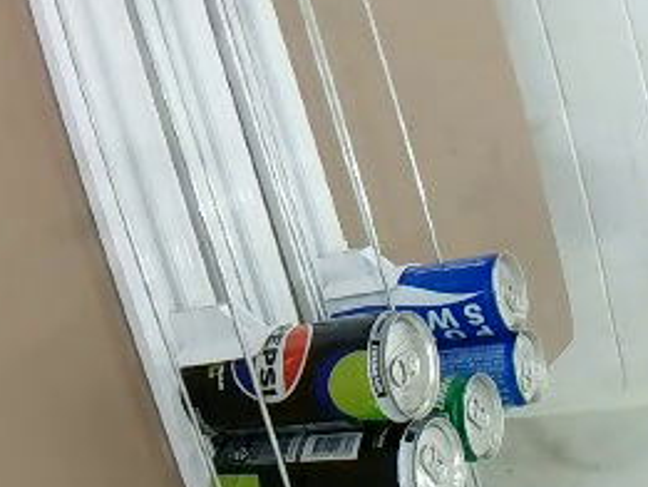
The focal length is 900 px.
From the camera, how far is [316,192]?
2.102 feet

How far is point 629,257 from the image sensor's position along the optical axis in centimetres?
196.9

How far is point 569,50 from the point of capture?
1956 millimetres

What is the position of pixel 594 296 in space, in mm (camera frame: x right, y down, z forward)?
(629, 114, 2032)

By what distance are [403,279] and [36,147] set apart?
25.5 cm

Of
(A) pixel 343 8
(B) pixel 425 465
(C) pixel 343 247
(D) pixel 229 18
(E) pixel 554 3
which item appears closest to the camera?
(B) pixel 425 465

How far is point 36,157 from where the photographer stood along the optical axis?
0.450m

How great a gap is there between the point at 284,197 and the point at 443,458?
23.1 cm

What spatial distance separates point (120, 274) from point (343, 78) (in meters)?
0.304

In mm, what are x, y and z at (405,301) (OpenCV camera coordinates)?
(53, 37, 580)

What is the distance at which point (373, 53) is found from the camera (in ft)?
2.487

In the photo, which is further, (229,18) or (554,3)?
(554,3)

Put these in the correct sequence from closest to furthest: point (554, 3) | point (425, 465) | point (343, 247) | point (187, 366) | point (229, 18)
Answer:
point (425, 465), point (187, 366), point (229, 18), point (343, 247), point (554, 3)

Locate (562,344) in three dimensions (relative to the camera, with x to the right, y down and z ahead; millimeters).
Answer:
(279, 114, 1024)

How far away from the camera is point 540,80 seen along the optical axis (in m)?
2.010

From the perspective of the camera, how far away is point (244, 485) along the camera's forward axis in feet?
1.572

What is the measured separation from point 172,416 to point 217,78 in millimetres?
218

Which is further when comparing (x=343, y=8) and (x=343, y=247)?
(x=343, y=8)

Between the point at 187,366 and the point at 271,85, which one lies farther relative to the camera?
the point at 271,85

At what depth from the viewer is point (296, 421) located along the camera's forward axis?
0.446m

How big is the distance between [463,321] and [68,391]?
251 mm

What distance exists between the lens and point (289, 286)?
601 millimetres

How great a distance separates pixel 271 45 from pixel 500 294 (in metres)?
0.237
